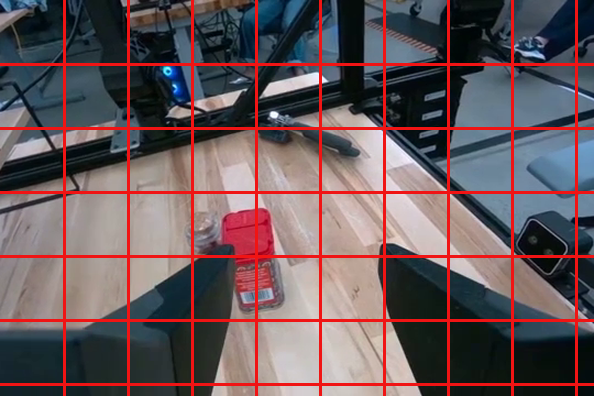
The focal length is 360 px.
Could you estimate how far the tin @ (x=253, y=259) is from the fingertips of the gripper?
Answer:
20.5cm
